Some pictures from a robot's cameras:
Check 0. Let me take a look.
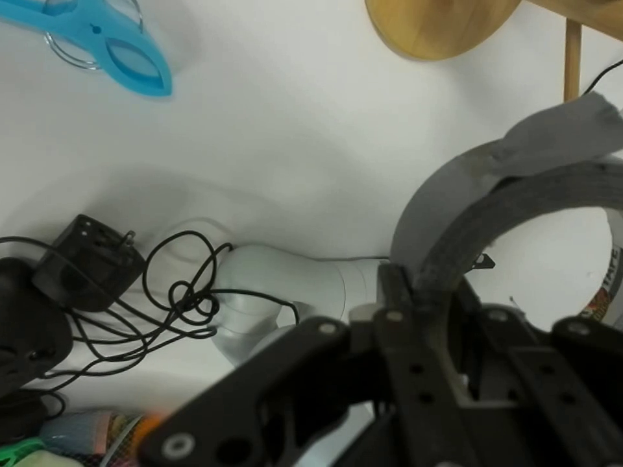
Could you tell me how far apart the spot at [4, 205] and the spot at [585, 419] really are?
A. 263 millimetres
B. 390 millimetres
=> B.
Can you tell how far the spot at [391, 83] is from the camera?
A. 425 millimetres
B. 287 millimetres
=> A.
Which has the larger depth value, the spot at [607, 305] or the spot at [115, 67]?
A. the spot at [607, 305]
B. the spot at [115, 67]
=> B.
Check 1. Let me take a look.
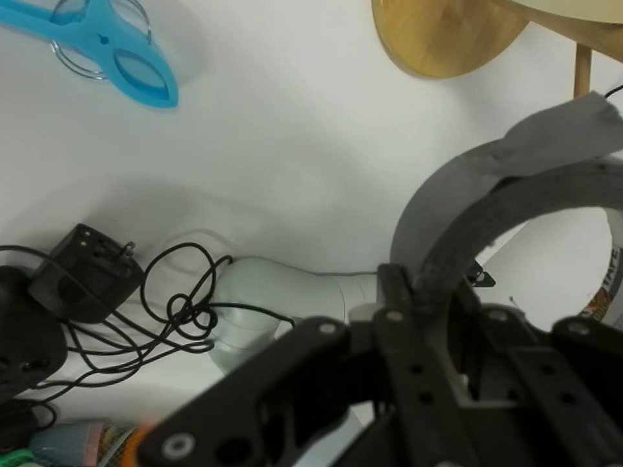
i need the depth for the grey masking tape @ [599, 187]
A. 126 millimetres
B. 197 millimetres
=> A.
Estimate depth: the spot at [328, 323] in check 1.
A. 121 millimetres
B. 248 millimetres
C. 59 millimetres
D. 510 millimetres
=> A.
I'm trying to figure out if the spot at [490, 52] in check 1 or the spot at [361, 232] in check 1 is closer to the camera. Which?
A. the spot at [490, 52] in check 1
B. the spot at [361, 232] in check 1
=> A.
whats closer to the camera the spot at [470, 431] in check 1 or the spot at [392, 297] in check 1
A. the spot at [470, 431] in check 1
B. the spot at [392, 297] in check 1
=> A.
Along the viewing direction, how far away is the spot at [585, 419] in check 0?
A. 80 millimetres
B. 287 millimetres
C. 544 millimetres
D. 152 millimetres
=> A.
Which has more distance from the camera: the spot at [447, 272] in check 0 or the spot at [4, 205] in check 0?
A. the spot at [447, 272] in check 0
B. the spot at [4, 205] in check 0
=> B.
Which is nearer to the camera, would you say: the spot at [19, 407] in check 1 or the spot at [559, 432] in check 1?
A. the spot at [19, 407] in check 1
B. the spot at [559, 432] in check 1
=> B.
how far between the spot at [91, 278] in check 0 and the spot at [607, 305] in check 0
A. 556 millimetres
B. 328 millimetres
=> B.
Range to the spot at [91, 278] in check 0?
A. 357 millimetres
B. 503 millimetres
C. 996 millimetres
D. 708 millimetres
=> A.
